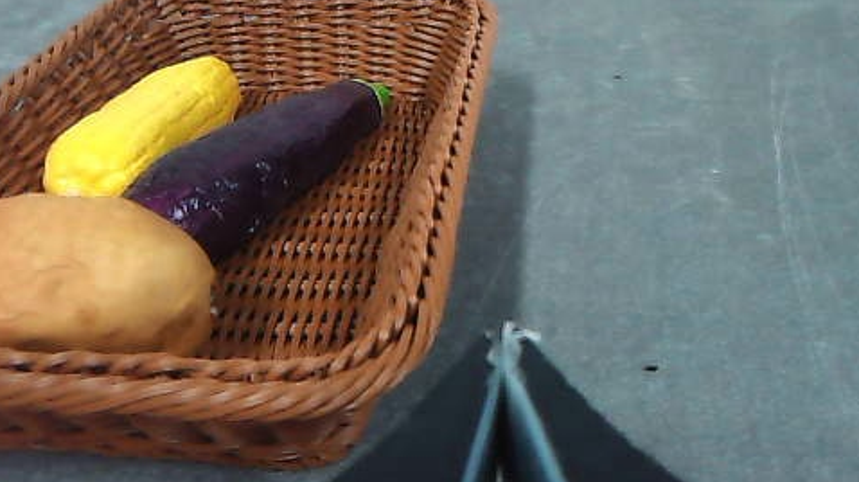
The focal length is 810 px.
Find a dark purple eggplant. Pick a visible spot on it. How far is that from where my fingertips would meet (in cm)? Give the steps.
Where the fingertips would meet: pixel (518, 389), depth: about 12.3 cm
Dark purple eggplant: pixel (259, 164), depth: about 31.0 cm
Ahead = object depth - fingertip depth = 31.0 - 12.3 = 18.7 cm
Right of the fingertips: about -9.8 cm
Down from the fingertips: about -4.1 cm
Distance = sqrt(ahead^2 + right^2 + down^2) = sqrt(18.7^2 + (-9.8)^2 + (-4.1)^2) = 21.5 cm
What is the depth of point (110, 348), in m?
0.226
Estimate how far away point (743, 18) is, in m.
0.572
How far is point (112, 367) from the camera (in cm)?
20.2
